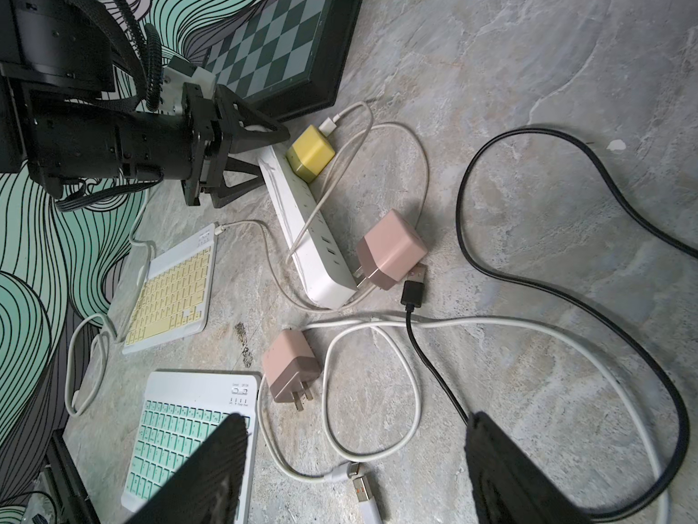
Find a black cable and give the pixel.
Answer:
[565,293]

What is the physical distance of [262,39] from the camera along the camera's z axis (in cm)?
44.2

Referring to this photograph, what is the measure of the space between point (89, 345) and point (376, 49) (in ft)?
2.562

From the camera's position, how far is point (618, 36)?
19.5 cm

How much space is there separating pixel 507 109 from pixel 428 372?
7.46 inches

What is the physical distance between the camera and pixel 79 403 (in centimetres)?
59.6

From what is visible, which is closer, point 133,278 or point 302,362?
point 302,362

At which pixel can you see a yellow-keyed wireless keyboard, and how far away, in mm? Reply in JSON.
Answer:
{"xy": [173, 293], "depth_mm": 470}

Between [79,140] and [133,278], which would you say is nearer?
[79,140]

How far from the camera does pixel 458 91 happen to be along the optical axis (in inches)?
10.12

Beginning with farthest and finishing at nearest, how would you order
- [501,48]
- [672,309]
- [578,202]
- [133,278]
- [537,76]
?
[133,278] → [501,48] → [537,76] → [578,202] → [672,309]

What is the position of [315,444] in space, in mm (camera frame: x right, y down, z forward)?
(-28, 139, 253)

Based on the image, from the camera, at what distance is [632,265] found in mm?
164

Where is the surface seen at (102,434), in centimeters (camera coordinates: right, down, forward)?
(-40.1, 26.1, 50.1)

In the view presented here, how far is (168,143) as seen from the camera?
11.30 inches

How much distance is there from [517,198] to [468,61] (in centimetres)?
13.2

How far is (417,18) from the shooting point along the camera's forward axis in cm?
31.1

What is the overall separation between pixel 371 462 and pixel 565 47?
1.010ft

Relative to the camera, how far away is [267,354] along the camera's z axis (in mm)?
276

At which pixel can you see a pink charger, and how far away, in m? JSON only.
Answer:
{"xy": [392, 247], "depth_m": 0.224}

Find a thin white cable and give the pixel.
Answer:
[255, 222]

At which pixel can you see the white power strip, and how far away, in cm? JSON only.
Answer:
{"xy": [312, 235], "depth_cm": 26.2}
